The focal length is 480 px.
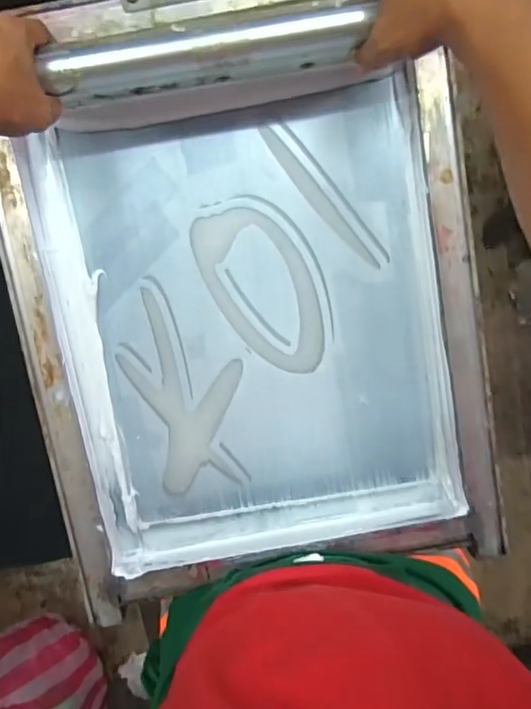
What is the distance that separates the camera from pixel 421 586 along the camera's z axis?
1.709 feet

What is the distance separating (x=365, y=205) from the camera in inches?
20.58

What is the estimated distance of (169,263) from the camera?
51.9 centimetres

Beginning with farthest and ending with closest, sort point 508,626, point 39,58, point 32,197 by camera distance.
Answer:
point 508,626 → point 32,197 → point 39,58

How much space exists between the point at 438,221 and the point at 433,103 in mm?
117

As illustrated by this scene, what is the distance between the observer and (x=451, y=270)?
0.517 meters

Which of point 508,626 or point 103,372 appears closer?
point 103,372

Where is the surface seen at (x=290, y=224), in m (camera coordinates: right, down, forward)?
(0.026, -0.142, 0.520)

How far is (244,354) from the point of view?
0.545 m

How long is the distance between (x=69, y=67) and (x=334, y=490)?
503 mm

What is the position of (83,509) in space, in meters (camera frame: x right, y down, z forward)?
(-0.204, 0.170, 0.538)

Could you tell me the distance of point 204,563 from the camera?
1.845ft

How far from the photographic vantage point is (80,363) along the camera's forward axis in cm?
53.2

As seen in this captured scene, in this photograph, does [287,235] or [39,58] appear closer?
[39,58]

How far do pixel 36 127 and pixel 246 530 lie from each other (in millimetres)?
469

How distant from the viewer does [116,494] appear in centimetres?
56.4

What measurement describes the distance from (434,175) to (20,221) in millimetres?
427

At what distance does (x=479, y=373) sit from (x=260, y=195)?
1.000ft

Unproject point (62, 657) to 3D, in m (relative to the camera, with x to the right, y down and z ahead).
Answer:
(-0.596, 0.877, 1.425)

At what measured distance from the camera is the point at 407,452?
0.579 meters

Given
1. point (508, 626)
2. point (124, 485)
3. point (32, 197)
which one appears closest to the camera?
point (32, 197)

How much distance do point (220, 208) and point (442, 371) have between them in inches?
12.13
